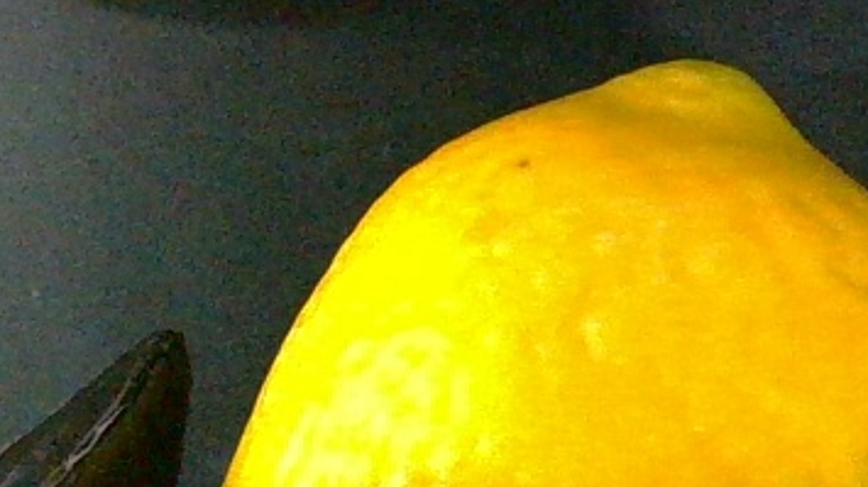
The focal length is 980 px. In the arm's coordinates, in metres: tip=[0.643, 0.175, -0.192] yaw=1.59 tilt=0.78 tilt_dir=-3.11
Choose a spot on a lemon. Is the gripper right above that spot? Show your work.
Lemon: pixel (610, 409)
Spot straight below the gripper: (574, 370)
Offset right in the image ~ -0.001 m
Offset up in the image ~ -0.004 m
Image right, in the arm's axes = (cos(yaw), sin(yaw)) = (cos(1.59), sin(1.59)) = (-0.019, 1.000)
Image up, in the arm's axes = (-sin(yaw), cos(yaw)) = (-1.000, -0.019)
Move = offset right * image right + offset up * image up = -0.001 * (-0.019, 1.000) + (-0.004) * (-1.000, -0.019) = (0.004, -0.001) m
New position = tip + move = (0.643, 0.175) + (0.004, -0.001) = (0.647, 0.174) m
Length of the move = sqrt(0.004**2 + (-0.001)**2) = 0.004 m
Lined up (within 0.02 m)? 0.004 < 0.02, so yes
